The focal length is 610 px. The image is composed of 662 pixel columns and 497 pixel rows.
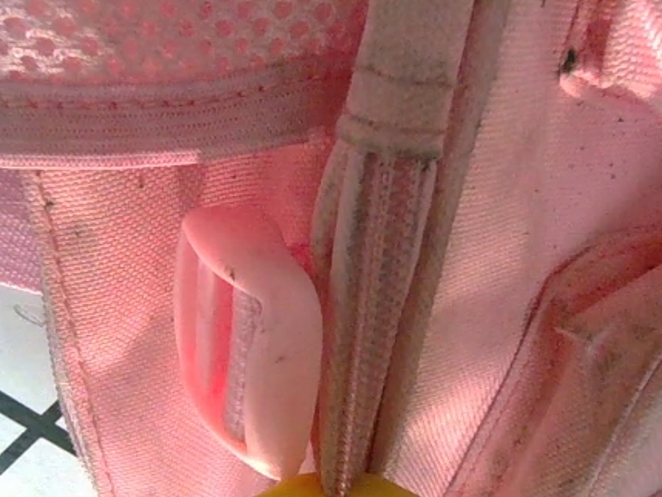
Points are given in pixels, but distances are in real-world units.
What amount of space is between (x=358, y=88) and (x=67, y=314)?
2.06 inches

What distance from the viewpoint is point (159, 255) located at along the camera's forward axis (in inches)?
3.55

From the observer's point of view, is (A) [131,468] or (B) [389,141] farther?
(A) [131,468]

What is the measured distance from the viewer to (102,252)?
8.5cm

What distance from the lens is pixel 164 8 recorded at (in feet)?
0.224

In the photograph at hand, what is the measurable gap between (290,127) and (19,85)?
0.032 metres

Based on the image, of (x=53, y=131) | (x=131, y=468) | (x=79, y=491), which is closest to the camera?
(x=53, y=131)

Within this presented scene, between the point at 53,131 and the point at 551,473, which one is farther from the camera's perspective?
the point at 551,473

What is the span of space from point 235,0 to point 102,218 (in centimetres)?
3.3

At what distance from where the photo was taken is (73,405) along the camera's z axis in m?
0.094

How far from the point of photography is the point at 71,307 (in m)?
0.088

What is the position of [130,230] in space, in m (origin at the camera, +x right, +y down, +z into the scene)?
(-0.028, -0.002, 0.086)

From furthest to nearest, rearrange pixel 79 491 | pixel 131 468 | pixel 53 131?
1. pixel 79 491
2. pixel 131 468
3. pixel 53 131

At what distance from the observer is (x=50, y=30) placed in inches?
2.55

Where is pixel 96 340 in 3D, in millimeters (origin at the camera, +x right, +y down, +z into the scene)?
(-36, 14, 91)

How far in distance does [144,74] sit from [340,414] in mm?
50

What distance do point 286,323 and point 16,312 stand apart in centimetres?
7.0

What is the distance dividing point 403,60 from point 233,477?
7.9 centimetres

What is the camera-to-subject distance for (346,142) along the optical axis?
0.077 meters

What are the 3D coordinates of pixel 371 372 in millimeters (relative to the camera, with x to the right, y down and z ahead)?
(5, 17, 83)

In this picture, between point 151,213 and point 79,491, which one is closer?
point 151,213

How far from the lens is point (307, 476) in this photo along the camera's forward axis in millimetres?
84

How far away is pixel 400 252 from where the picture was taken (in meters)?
0.081
